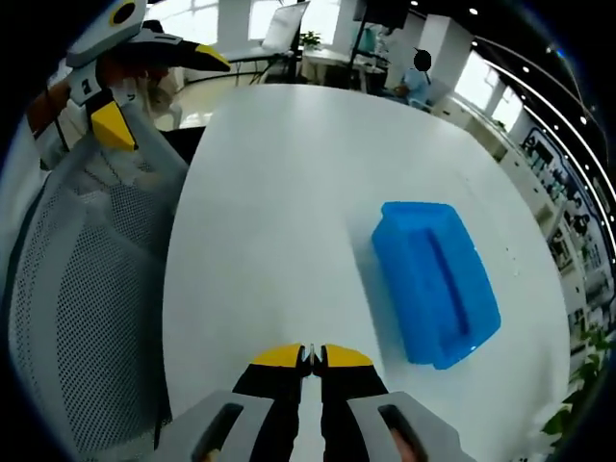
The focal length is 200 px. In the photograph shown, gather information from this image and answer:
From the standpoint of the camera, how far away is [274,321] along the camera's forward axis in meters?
0.172

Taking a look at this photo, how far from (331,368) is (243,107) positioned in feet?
1.714

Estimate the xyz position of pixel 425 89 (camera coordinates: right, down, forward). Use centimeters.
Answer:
(111.9, -149.9, 130.5)

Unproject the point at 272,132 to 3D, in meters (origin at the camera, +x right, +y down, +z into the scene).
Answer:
(-0.069, -0.206, 0.330)

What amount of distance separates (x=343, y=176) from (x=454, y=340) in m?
0.270

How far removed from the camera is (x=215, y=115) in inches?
14.06

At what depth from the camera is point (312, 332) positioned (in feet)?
0.566

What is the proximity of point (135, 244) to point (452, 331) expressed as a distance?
0.383 m

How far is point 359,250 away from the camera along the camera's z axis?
22.5 cm

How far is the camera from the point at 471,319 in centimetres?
18.0

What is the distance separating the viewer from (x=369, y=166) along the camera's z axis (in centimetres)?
31.3

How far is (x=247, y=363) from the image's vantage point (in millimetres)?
149

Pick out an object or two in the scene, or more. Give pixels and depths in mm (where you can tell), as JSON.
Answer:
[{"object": "mesh chair", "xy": [86, 288]}, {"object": "container", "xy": [435, 284], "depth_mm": 213}]

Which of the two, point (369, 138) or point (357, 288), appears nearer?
point (357, 288)

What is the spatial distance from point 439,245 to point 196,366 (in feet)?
1.022

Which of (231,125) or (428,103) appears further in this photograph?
(428,103)

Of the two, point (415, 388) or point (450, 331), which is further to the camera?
point (450, 331)

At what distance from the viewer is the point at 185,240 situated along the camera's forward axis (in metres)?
0.198
